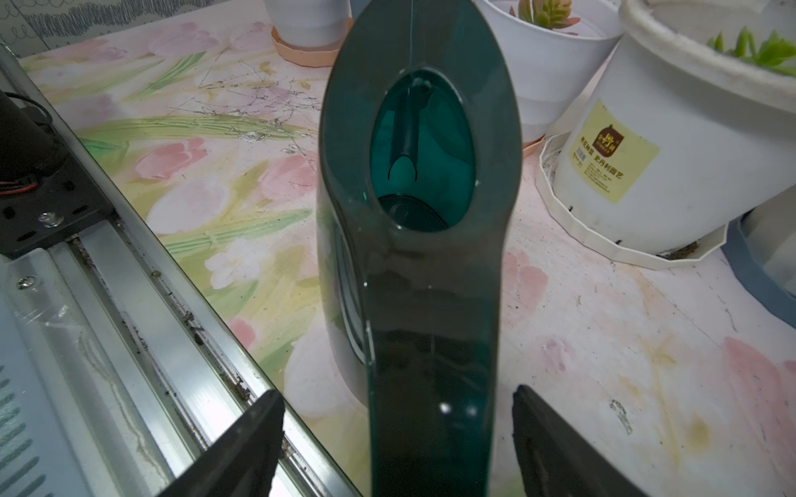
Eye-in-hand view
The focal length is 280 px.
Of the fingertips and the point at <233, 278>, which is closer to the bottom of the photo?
the fingertips
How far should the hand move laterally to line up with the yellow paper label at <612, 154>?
6.3 in to the right
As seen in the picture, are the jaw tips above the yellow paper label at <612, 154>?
no
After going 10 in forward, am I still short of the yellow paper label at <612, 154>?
no
